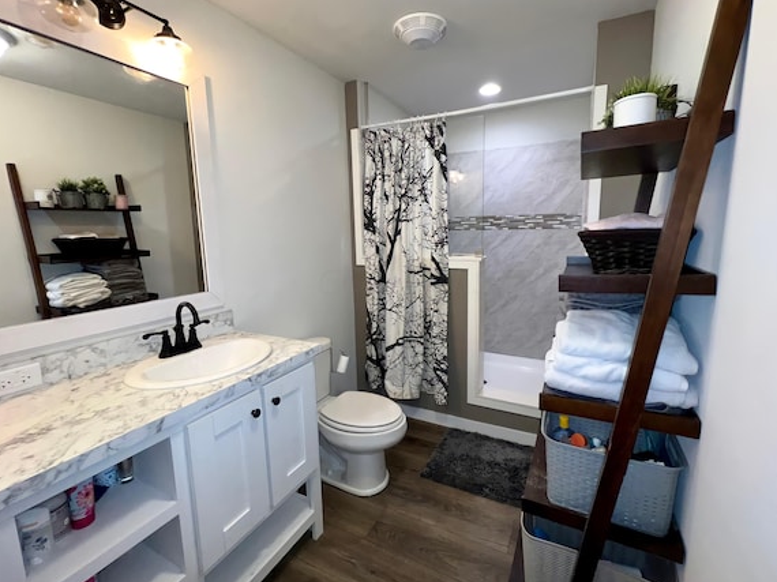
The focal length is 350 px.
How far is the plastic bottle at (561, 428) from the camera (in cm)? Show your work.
Endpoints: (563, 414), (563, 443)
Actual size ≈ 8.6 cm
Size in pixels = 443 − 414 = 29 px
Depth = focal length × actual size / size in pixels = 350 × 8.6 / 29 = 103.8 cm
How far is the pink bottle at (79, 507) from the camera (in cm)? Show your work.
Endpoints: (80, 483), (84, 528)
Actual size ≈ 12.5 cm
Size in pixels = √((84 − 80)² + (528 − 483)²) = 45 px
Depth = focal length × actual size / size in pixels = 350 × 12.5 / 45 = 97.2 cm
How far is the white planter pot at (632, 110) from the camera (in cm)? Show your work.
Endpoints: (612, 113), (657, 105)
Actual size ≈ 11.1 cm
Size in pixels = √((657 − 612)² + (113 − 105)²) = 46 px
Depth = focal length × actual size / size in pixels = 350 × 11.1 / 46 = 84.5 cm
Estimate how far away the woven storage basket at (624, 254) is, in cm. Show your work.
Endpoints: (577, 234), (661, 232)
Actual size ≈ 20.4 cm
Size in pixels = √((661 − 577)² + (234 − 232)²) = 84 px
Depth = focal length × actual size / size in pixels = 350 × 20.4 / 84 = 85.0 cm
